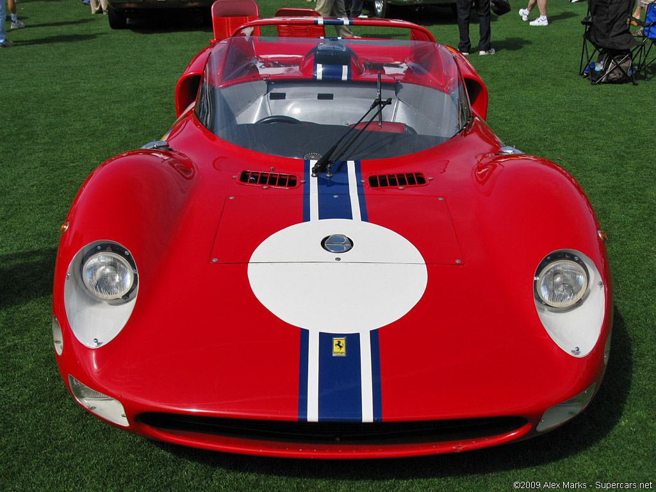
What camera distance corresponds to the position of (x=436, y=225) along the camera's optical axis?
2225 mm

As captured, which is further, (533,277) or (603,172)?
(603,172)

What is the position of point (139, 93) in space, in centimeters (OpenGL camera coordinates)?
(-207, 167, -614)

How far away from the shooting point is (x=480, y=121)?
3266mm

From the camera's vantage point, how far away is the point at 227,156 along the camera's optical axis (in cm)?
268

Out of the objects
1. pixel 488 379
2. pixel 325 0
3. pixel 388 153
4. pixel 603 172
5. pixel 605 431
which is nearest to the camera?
pixel 488 379

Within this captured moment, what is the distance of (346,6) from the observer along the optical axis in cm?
1066

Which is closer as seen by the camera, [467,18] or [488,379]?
[488,379]

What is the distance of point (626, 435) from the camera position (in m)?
2.07

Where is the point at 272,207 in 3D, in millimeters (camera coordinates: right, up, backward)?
(-229, 157, -2307)

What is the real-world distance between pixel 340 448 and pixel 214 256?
828 millimetres

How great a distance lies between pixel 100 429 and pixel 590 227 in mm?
1999

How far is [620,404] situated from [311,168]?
1.62 meters

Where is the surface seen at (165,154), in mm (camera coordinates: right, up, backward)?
(-759, 430, -2611)

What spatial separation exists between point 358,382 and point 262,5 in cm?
1118

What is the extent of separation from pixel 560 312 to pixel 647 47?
310 inches

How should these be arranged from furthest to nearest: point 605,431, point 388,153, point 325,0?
point 325,0, point 388,153, point 605,431

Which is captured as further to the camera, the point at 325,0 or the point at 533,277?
the point at 325,0

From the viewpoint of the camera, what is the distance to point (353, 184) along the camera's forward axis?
247 centimetres

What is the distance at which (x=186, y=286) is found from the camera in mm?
1970

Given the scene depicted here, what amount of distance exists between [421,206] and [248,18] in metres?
3.85

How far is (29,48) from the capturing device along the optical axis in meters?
8.21

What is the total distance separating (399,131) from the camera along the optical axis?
9.38 ft
